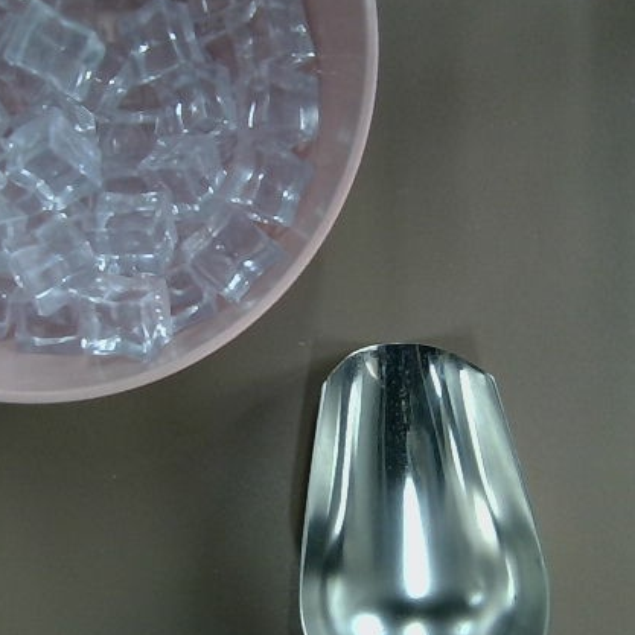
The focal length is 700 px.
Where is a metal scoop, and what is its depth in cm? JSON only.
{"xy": [424, 583], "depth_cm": 29.0}
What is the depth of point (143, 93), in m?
0.250
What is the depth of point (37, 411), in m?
0.305
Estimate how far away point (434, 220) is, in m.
0.300
